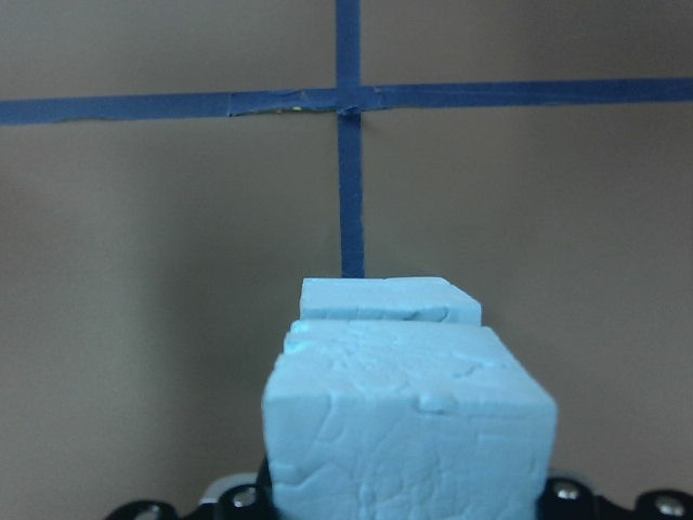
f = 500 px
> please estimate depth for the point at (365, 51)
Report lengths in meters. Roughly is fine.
0.21
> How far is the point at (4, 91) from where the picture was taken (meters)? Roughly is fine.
0.21
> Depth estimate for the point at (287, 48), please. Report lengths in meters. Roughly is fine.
0.21
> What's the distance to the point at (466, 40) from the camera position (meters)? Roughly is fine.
0.21
